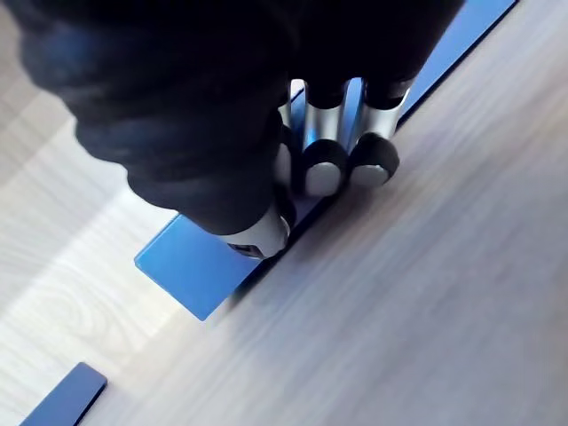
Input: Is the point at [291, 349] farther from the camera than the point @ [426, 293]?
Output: yes
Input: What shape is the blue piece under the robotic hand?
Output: A long, flat rectangular strip
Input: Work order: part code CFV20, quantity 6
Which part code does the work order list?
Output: CFV20
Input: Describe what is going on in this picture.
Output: A dark robotic hand with black and silver fingers is reaching over a long, flat blue piece. The blue piece lies diagonally on a pale surface with a wood-like grain. Part of another dark blue piece shows at the lower left.
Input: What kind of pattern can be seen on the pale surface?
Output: Wood grain
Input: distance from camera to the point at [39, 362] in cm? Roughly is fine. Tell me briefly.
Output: Somewhere near 31cm.
